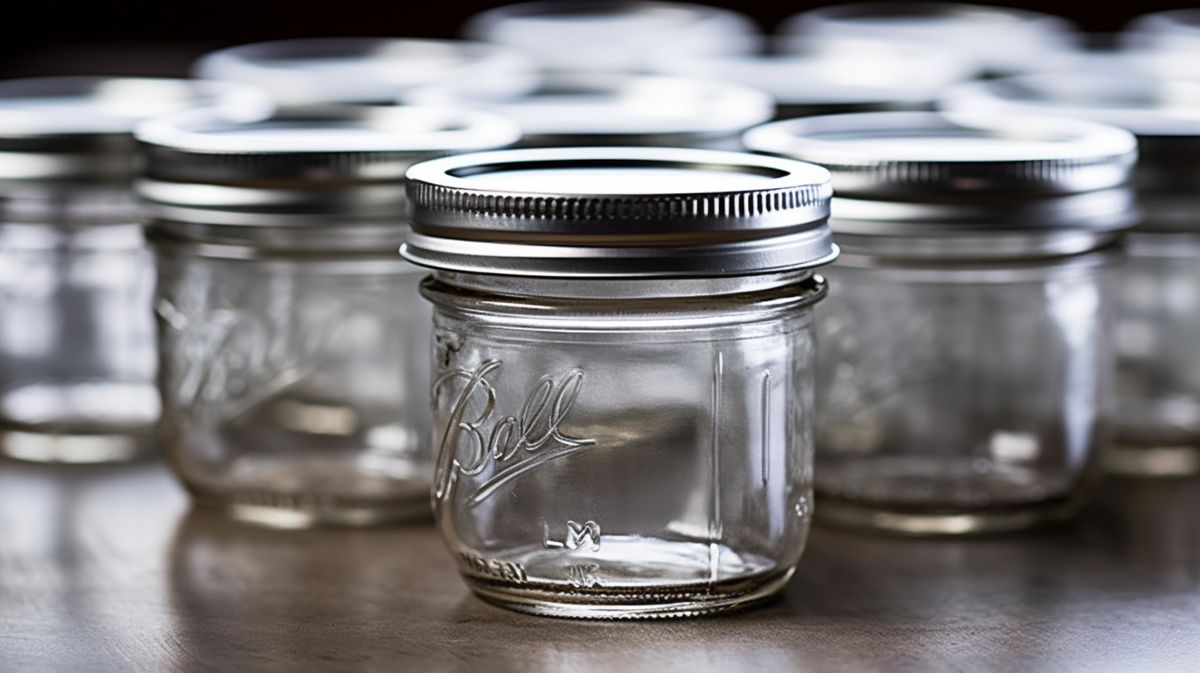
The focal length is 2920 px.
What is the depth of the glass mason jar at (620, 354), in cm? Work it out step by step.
Opposite edges: (611, 147), (611, 620)
Real size: about 7.9 cm
Size in pixels = 620 - 147 = 473 px
Distance = focal length * real size / size in pixels = 2920 * 7.9 / 473 = 48.8 cm
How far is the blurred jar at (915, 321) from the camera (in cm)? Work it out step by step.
Opposite edges: (939, 112), (939, 533)
Real size: about 8.0 cm
Size in pixels = 533 - 112 = 421 px
Distance = focal length * real size / size in pixels = 2920 * 8.0 / 421 = 55.5 cm
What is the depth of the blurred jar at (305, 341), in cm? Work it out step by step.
Opposite edges: (329, 104), (326, 524)
Real size: about 8.1 cm
Size in pixels = sqrt((329 - 326)^2 + (524 - 104)^2) = 420 px
Distance = focal length * real size / size in pixels = 2920 * 8.1 / 420 = 56.3 cm
